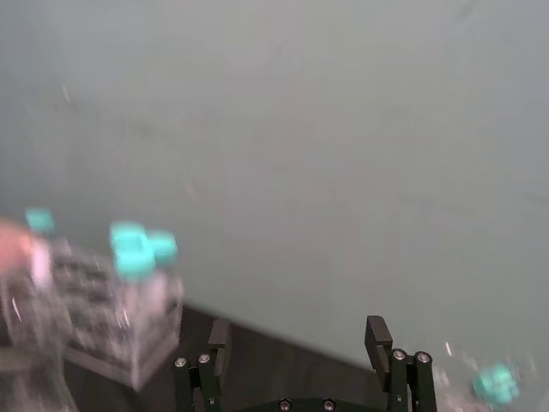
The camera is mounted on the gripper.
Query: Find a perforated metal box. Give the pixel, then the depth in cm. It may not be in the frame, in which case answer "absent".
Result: absent
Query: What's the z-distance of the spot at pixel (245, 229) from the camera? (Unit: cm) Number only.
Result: 72.6
